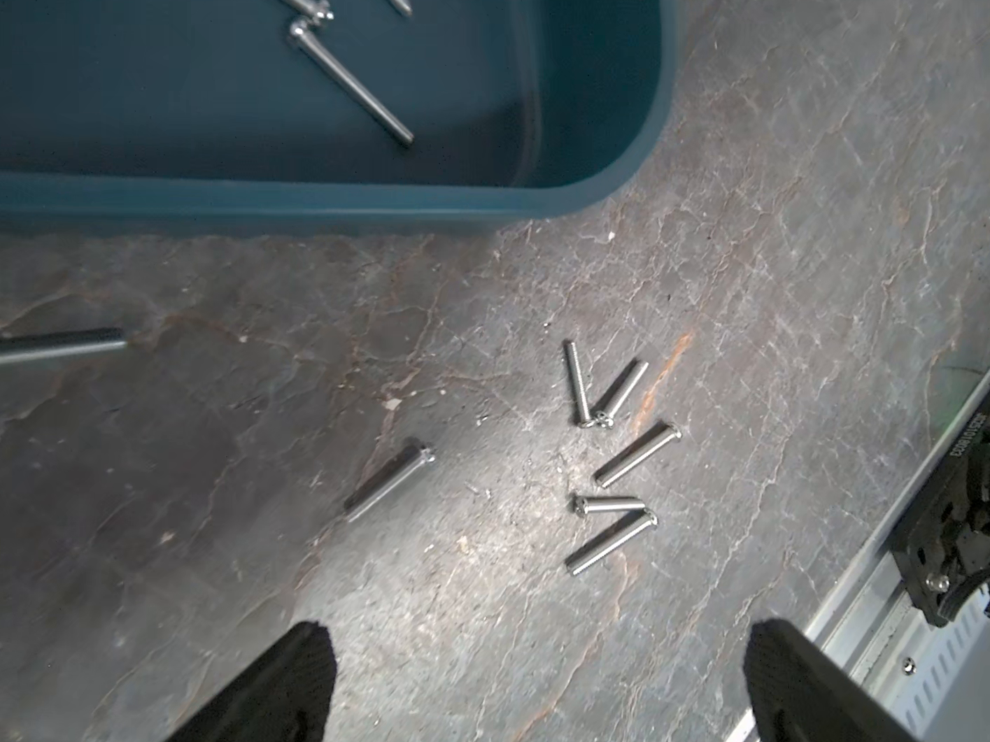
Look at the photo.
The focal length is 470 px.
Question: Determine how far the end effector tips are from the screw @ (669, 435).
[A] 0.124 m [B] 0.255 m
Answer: A

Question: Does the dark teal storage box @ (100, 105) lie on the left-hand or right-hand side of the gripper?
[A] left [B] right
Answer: A

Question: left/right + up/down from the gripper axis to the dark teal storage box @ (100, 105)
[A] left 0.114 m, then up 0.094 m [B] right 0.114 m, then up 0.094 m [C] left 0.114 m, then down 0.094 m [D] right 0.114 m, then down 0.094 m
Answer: A

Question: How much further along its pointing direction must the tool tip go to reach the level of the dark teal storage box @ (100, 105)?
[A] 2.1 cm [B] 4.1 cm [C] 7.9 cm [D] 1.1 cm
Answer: C

